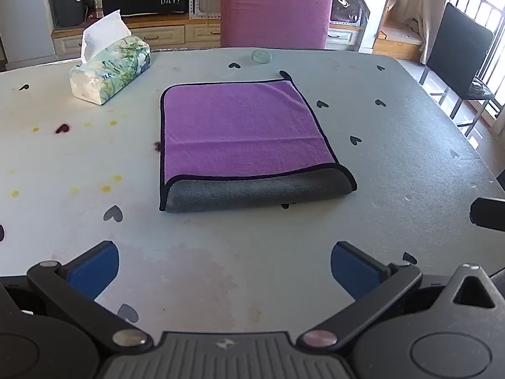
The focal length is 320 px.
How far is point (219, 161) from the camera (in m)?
0.522
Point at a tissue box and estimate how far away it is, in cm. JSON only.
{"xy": [116, 65], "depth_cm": 60.7}
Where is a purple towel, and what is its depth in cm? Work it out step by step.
Location: (236, 143)
Endpoints: (161, 149), (326, 140)
Span in pixels = sqrt((326 - 161)**2 + (149 - 140)**2) = 165 px
True span ~ 29.9 cm
Distance = focal length * true span / span in pixels = 320 * 29.9 / 165 = 58.0 cm
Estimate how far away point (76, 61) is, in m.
0.732
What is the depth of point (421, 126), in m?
0.645
